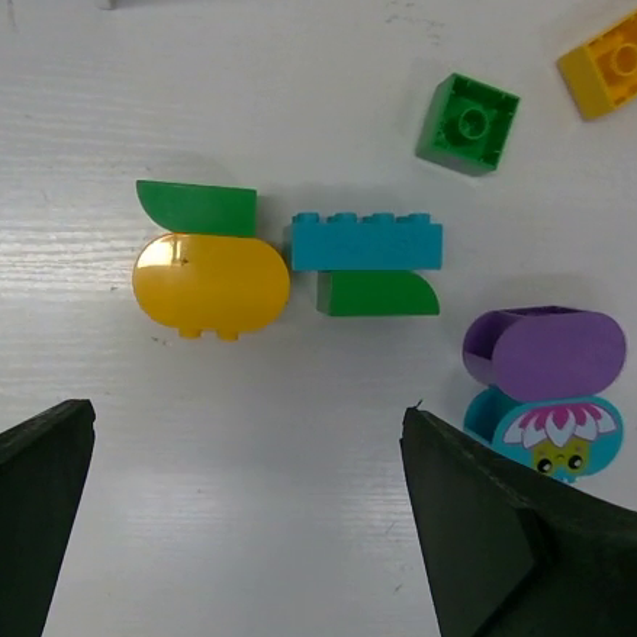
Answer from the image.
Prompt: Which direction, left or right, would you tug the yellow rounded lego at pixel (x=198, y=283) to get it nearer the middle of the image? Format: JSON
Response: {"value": "right"}

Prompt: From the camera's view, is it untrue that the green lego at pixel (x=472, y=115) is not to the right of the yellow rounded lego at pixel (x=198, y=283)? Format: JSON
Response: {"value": "yes"}

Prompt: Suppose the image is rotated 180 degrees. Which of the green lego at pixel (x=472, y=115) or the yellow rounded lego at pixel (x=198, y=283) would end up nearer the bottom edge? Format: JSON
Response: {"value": "the green lego"}

